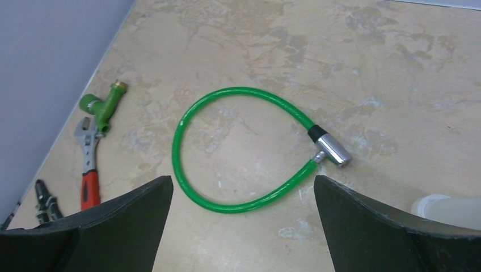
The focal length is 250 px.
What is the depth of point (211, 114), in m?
0.39
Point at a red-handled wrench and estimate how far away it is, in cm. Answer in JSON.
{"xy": [87, 134], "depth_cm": 48.5}
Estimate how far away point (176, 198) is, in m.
0.38
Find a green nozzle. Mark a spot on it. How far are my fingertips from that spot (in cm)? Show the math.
Where the fingertips would meet: pixel (241, 183), depth ≈ 14.8 cm
Green nozzle: pixel (99, 107), depth ≈ 47.4 cm
Forward = object depth − fingertip depth = 47.4 − 14.8 = 32.6 cm
Right of the fingertips ≈ -28.0 cm
Down from the fingertips ≈ -8.7 cm
Straight-line distance = √(forward² + right² + down²) = √(32.6² + (-28.0)² + (-8.7)²) = 43.8 cm
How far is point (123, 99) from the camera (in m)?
0.49
